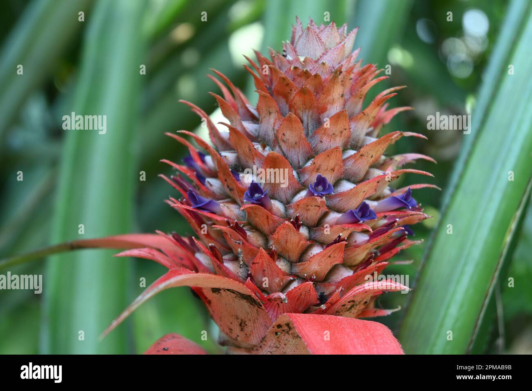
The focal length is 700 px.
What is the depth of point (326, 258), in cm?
23.1
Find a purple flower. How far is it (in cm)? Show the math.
Location: (357, 215)
Endpoints: (336, 221), (373, 210)
Size in pixels = √((373 − 336)² + (221 − 210)²) = 39 px
Physical size ≈ 1.3 cm
Depth = focal length × physical size ÷ size in pixels = 700 × 1.3 ÷ 39 = 23.3 cm
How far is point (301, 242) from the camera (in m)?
0.232
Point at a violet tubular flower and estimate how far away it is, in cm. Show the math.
Location: (397, 202)
Endpoints: (374, 208), (413, 198)
Size in pixels = √((413 − 374)² + (208 − 198)²) = 40 px
Physical size ≈ 1.4 cm
Depth = focal length × physical size ÷ size in pixels = 700 × 1.4 ÷ 40 = 24.5 cm
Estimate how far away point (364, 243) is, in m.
0.239
